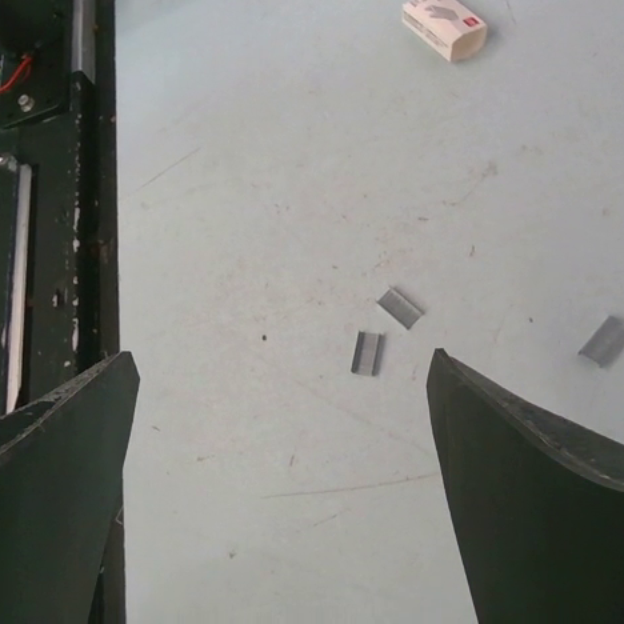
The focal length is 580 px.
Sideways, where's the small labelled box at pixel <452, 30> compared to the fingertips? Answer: 11.1 centimetres right.
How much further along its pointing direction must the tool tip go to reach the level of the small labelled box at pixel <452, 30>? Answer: Around 29.4 centimetres.
